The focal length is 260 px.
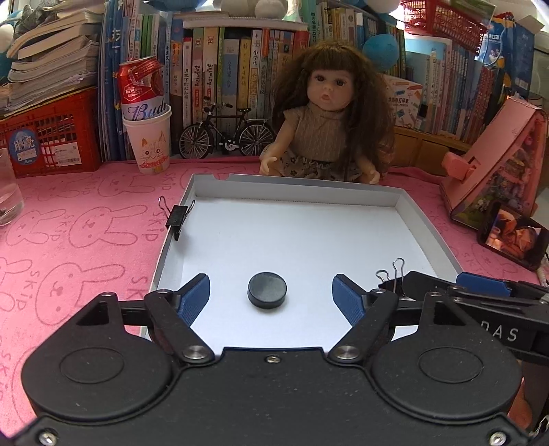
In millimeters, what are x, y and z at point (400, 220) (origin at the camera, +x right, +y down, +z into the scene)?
(187, 6, 344)

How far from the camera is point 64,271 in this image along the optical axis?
205 millimetres

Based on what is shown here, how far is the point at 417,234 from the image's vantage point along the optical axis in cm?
31.3

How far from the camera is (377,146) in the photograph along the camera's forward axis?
0.371 metres

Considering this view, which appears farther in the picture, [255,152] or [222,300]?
[255,152]

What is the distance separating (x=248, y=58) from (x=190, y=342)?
0.455 m

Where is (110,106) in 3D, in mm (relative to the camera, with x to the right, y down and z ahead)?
(-283, -192, 350)

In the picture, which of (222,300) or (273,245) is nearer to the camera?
(222,300)

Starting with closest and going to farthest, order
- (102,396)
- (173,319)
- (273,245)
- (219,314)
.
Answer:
1. (102,396)
2. (173,319)
3. (219,314)
4. (273,245)

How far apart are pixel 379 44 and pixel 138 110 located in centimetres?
42.7

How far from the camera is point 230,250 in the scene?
26.5 cm

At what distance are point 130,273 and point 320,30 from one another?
1.603 feet

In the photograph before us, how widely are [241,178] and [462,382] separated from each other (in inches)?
12.51

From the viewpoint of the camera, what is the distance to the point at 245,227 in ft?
0.972

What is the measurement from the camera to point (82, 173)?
371mm

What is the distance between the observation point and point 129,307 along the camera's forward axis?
84 millimetres

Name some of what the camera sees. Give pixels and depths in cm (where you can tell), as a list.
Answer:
- doll [326, 126]: 36.1 cm
- red can [142, 89]: 29.0 cm
- pink bunny-print cloth [79, 240]: 24.5 cm
- red crate [51, 137]
- paper cup [149, 140]: 33.9 cm
- black round disc [267, 294]: 21.3 cm

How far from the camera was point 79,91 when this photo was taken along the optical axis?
0.288 metres
